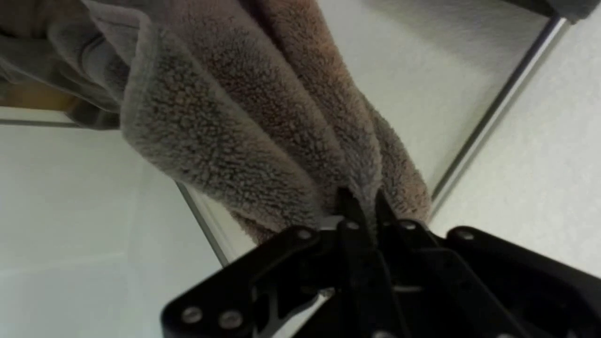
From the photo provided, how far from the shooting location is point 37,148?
1164 millimetres

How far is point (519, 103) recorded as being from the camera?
45.6 cm

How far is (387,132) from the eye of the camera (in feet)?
0.552

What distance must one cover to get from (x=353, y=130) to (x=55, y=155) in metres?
1.358

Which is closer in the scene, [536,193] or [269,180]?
[269,180]

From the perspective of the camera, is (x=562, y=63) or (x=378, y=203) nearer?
(x=378, y=203)

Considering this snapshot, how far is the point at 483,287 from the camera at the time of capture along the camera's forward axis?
0.088 meters

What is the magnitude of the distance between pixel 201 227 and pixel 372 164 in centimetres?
107.1

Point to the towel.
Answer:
(225, 122)

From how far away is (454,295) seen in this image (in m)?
0.084

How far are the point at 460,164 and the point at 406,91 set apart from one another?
5.66 inches

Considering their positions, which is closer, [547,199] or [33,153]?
[547,199]

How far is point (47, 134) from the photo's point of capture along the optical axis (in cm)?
119.5

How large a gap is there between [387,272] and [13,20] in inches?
49.40

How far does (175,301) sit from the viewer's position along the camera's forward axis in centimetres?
8.8

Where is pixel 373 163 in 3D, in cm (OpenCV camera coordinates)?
(3.3, -0.3, 15.8)

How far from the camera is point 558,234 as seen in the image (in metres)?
0.433

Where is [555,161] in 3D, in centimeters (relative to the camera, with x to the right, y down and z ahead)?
(32.0, -1.1, 43.4)
